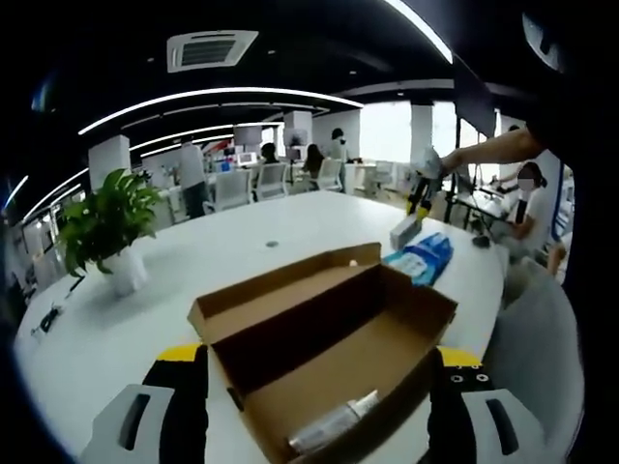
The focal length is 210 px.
**Question:** The surface at (362, 230) and the surface at (424, 314): which one is nearer to the camera?
**Answer:** the surface at (424, 314)

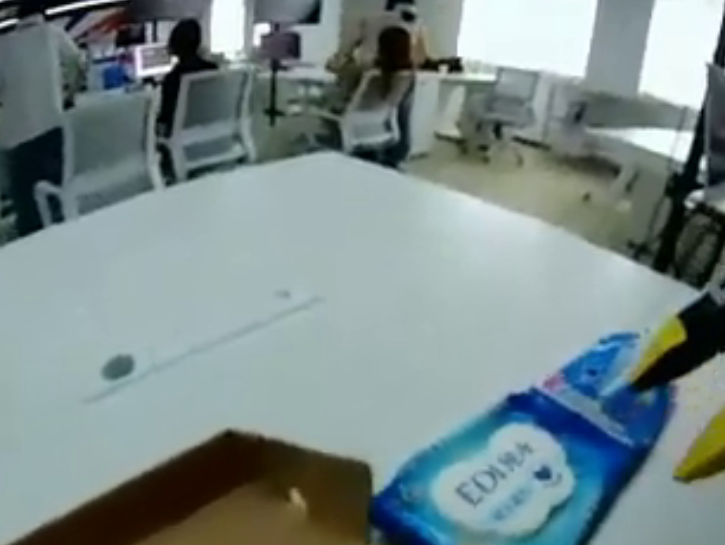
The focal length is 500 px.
**Question:** The surface at (411, 34) and the surface at (588, 382): which one is nearer to the camera?
**Answer:** the surface at (588, 382)

